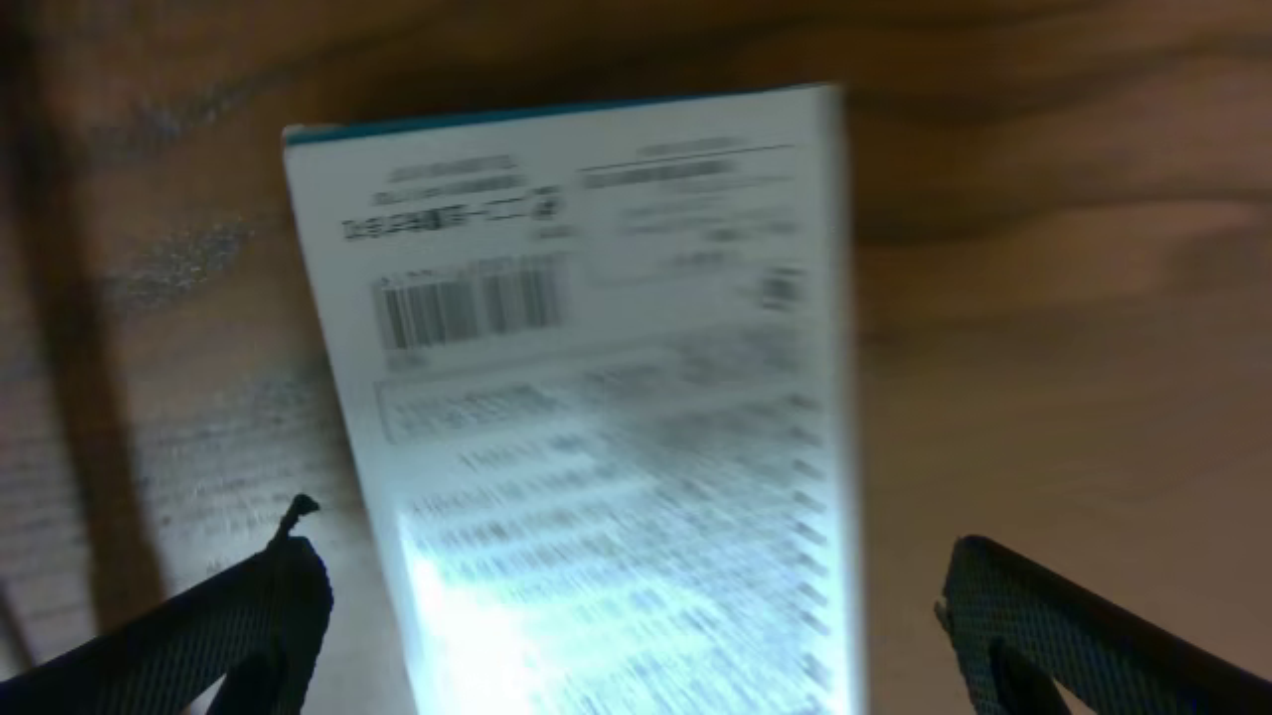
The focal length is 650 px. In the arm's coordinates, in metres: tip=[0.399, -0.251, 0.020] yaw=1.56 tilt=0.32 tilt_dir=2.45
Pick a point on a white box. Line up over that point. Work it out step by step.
White box: at (595, 398)
Spot straight below the gripper: (620, 568)
Offset right in the picture ≈ -0.003 m
Offset up in the picture ≈ 0.028 m
Picture right, in the arm's axes = (cos(yaw), sin(yaw)) = (cos(1.56), sin(1.56)) = (0.011, 1.000)
Picture up, in the arm's axes = (-sin(yaw), cos(yaw)) = (-1.000, 0.011)
Move = offset right × picture right + offset up × picture up = -0.003 × (0.011, 1.000) + 0.028 × (-1.000, 0.011) = (-0.028, -0.003) m
Target = tip + move = (0.399, -0.251) + (-0.028, -0.003) = (0.371, -0.254) m
Distance to move = √((-0.028)² + (-0.003)²) = 0.028 m
Lined up before the move (within 0.02 m)? 0.028 ≥ 0.02, so no
